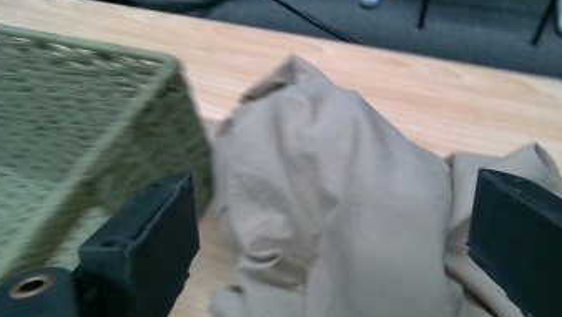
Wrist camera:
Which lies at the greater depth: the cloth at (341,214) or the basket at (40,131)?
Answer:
The basket
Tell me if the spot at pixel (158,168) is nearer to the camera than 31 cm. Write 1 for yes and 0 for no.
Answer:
1
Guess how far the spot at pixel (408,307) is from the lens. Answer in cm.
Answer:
15.6 cm
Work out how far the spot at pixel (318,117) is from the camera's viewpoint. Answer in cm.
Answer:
22.1 cm
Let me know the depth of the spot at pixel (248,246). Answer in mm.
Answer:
202 mm
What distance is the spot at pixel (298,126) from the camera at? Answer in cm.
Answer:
22.0 cm
